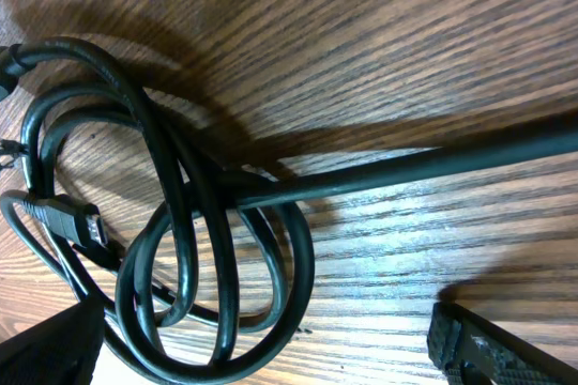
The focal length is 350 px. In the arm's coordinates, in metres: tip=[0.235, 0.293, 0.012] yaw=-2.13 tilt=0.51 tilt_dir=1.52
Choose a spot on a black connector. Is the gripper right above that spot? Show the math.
Black connector: at (72, 218)
Going straight down, the gripper lands at: (279, 303)
Error right in the picture ~ -0.076 m
Error up in the picture ~ 0.006 m
Picture right, in the arm's axes = (cos(yaw), sin(yaw)) = (cos(-2.13), sin(-2.13)) = (-0.531, -0.848)
Picture up, in the arm's axes = (-sin(yaw), cos(yaw)) = (0.848, -0.531)
Move = error right * picture right + error up * picture up = -0.076 * (-0.531, -0.848) + 0.006 * (0.848, -0.531) = (0.045, 0.061) m
Target = tip + move = (0.235, 0.293) + (0.045, 0.061) = (0.280, 0.354) m
Length of the move = sqrt(0.045**2 + 0.061**2) = 0.076 m
Lined up (within 0.02 m)? 0.076 >= 0.02, so no
